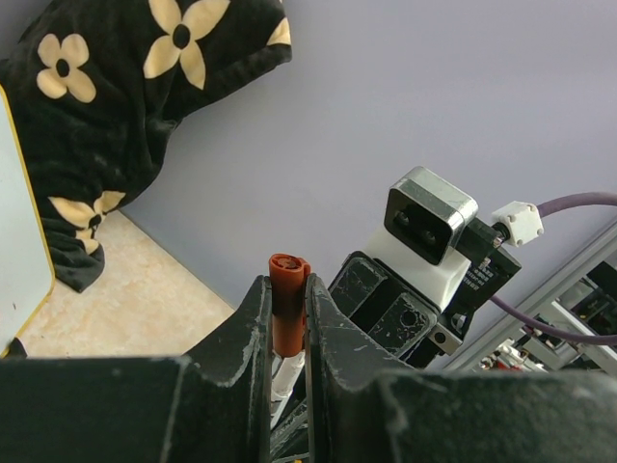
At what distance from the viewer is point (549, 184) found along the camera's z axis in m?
0.746

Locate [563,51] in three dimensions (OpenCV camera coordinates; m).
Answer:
(0.410, -0.290, 0.684)

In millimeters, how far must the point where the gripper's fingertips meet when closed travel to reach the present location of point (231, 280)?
757

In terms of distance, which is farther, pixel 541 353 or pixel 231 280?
pixel 541 353

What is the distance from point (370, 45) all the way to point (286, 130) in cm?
20.7

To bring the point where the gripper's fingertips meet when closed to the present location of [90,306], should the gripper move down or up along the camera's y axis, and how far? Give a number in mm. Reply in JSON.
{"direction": "down", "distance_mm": 93}

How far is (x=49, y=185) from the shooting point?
0.611 metres

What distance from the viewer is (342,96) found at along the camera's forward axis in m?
0.753

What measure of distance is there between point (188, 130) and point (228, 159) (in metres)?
0.096

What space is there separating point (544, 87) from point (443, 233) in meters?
0.632

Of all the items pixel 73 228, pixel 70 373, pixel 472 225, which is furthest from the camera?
pixel 73 228

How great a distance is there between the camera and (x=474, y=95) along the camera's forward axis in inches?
28.39

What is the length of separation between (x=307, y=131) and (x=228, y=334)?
71.7cm

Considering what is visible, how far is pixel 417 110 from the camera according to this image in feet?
2.430

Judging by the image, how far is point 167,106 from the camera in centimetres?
65.6

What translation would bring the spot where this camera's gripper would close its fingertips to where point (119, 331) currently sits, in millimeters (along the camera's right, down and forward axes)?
(-276, 130, 458)

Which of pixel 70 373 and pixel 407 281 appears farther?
pixel 407 281

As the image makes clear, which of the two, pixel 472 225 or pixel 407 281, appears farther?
pixel 407 281

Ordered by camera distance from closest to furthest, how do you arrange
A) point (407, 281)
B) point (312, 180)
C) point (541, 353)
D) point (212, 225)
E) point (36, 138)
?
point (407, 281) → point (36, 138) → point (312, 180) → point (212, 225) → point (541, 353)

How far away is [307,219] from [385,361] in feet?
2.453

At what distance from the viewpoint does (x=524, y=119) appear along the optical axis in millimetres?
721

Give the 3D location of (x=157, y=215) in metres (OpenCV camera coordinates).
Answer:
(-0.320, -0.034, 0.866)

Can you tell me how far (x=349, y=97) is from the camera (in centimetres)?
75.1

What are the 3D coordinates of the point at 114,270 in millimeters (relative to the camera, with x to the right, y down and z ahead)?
(-334, 67, 698)

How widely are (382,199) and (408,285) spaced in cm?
57.4

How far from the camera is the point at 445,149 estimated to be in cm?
75.3

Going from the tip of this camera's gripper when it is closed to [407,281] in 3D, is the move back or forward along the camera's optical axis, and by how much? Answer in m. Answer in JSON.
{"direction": "forward", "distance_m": 0.089}
